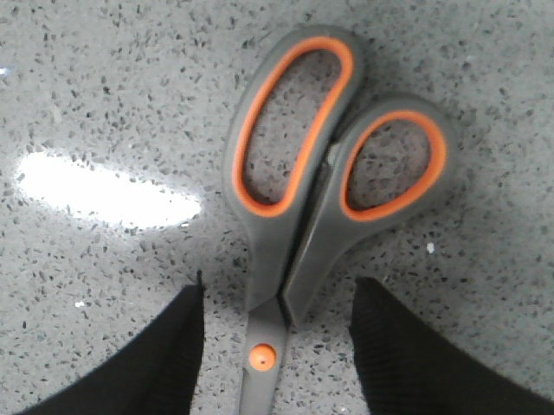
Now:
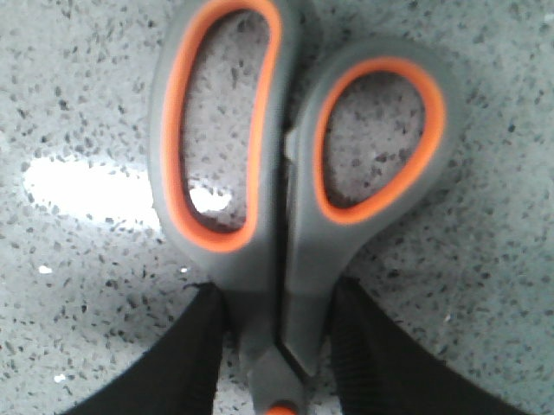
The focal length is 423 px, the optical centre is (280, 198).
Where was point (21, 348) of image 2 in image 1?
[51, 277]
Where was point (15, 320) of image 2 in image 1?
[49, 254]
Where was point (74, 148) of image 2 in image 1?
[111, 124]
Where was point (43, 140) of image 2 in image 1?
[88, 116]
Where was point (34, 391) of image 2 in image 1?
[57, 313]
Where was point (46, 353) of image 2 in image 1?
[70, 282]
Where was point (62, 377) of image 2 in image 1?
[81, 303]
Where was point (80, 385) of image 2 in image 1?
[94, 311]
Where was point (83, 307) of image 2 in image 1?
[104, 248]
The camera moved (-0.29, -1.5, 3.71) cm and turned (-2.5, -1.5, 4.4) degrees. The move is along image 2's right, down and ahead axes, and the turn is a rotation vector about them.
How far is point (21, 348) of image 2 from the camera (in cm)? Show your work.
In image 1: (51, 277)
Lens distortion: small
Corrected for the turn = (51, 277) rotated by (2.5, 1.5, -4.4) degrees = (73, 274)
Parallax in y = 274 - 348 = -74 px
Pixels from centre = 274 - 198 = 76 px
Depth = (focal length * move down - pixels from centre * move ahead) / parallax = (423 * (-1.5) - 76 * 3.71) / (-74) = (-634.5 - 281.96) / (-74) = -916.46 / (-74) = 12.4 cm
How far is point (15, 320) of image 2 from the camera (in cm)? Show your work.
In image 1: (49, 254)
Lens distortion: small
Corrected for the turn = (49, 254) rotated by (2.5, 1.5, -4.4) degrees = (69, 251)
Parallax in y = 251 - 320 = -69 px
Pixels from centre = 251 - 198 = 53 px
Depth = (focal length * move down - pixels from centre * move ahead) / parallax = (423 * (-1.5) - 53 * 3.71) / (-69) = (-634.5 - 196.63) / (-69) = -831.13 / (-69) = 12.0 cm
